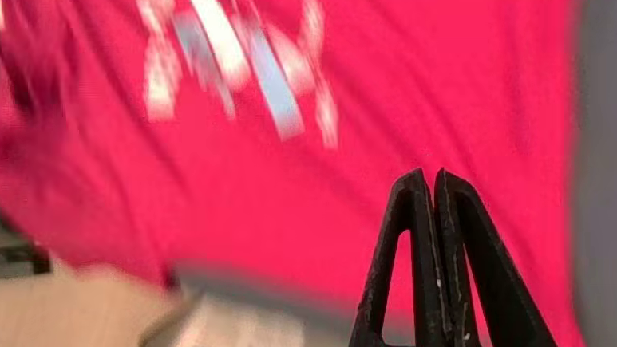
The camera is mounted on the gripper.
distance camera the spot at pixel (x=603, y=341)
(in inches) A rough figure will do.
Roughly 14 in
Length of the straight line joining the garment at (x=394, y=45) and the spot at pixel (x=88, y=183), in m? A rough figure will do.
Roughly 0.30 m
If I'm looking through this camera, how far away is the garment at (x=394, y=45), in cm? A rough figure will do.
Roughly 40 cm
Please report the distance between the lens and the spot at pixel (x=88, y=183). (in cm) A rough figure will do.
Roughly 49 cm
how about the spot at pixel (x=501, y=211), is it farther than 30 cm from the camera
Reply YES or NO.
YES
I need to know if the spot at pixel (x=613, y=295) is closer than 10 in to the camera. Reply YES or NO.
NO
